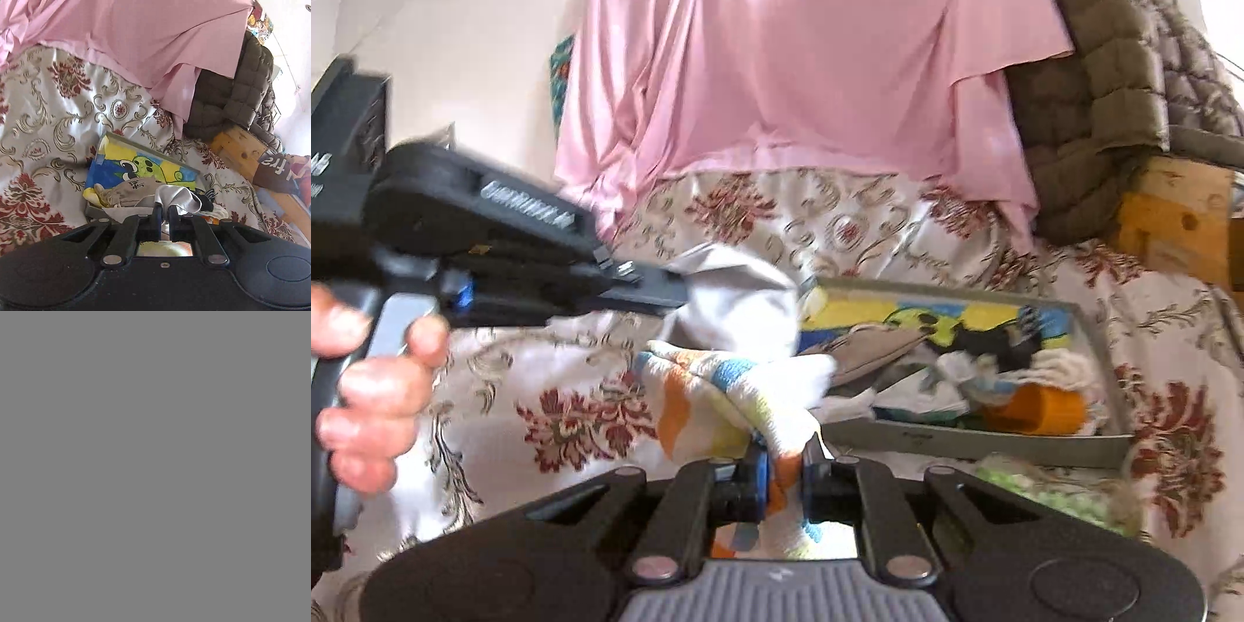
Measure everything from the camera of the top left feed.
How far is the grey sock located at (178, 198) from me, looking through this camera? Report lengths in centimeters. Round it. 15cm.
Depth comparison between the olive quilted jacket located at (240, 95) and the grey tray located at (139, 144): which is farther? The olive quilted jacket.
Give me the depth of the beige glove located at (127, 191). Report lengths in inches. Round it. 13in.
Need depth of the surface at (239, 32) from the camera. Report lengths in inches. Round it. 26in.
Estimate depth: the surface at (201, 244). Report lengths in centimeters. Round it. 7cm.
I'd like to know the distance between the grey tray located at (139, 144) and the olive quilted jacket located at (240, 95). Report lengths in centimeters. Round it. 49cm.
